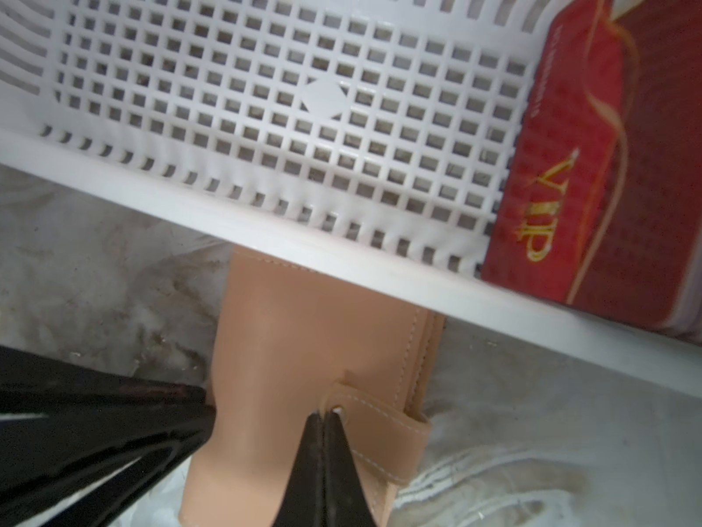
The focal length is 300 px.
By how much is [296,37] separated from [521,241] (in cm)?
10.4

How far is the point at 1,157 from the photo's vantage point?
0.241ft

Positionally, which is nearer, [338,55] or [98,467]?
[98,467]

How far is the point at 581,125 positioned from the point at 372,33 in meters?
0.072

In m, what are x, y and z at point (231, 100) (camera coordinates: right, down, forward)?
(-0.047, -0.060, 0.112)

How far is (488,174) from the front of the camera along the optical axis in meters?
0.111

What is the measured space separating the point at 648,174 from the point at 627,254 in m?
0.016

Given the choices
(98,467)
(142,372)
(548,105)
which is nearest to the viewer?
(98,467)

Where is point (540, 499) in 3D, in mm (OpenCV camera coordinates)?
(70, 83, 119)

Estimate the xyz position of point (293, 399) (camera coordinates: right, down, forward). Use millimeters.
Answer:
(-21, 45, 103)

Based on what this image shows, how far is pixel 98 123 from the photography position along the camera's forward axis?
0.112 meters

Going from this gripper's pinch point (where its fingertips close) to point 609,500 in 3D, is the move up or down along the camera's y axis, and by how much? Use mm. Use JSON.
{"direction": "down", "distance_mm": 31}

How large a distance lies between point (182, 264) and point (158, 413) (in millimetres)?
53

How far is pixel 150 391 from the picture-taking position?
0.299 ft

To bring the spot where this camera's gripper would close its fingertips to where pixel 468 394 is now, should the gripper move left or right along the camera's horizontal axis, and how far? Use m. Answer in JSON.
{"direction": "right", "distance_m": 0.053}

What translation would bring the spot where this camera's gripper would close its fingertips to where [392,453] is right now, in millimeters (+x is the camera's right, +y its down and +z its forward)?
(22, 9, 7)

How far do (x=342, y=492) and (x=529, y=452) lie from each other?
0.290 ft

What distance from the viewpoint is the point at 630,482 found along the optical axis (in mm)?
118

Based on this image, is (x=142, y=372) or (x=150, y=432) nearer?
(x=150, y=432)

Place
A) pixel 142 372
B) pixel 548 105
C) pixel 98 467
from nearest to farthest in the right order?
pixel 98 467 → pixel 548 105 → pixel 142 372

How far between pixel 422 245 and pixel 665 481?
0.117 m

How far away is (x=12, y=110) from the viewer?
0.369 ft

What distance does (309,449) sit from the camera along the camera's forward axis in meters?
0.077

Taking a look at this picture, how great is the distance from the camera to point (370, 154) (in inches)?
4.31

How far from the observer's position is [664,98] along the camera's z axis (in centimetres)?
6.7

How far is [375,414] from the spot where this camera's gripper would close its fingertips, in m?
0.018

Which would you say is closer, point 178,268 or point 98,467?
point 98,467
